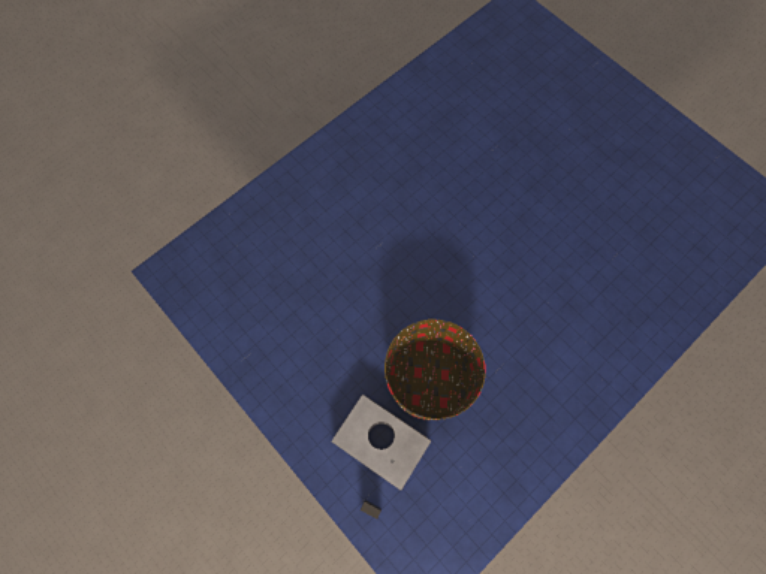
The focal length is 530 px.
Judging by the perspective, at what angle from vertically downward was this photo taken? 19°
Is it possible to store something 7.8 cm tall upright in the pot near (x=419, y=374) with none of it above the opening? yes
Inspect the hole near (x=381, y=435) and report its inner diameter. 4.8 cm
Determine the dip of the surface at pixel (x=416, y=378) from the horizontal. 0°
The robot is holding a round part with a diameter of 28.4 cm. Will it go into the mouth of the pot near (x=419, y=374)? no
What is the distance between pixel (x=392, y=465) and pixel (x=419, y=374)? 18.0 cm
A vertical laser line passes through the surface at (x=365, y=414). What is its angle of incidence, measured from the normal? 1°
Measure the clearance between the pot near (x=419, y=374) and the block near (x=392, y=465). 1.8 cm
